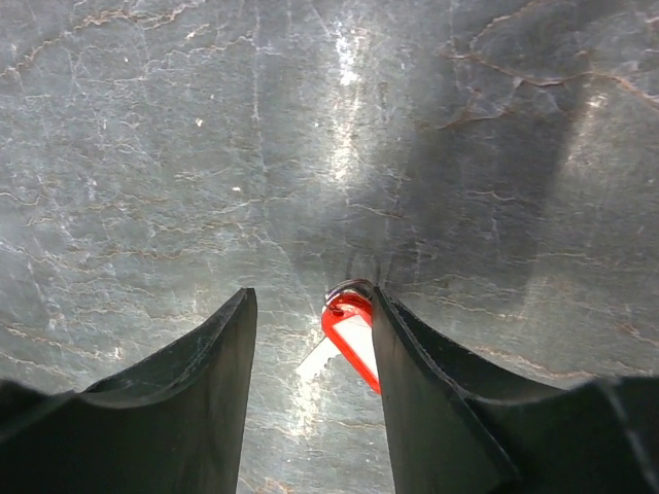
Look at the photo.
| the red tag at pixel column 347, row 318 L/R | right |
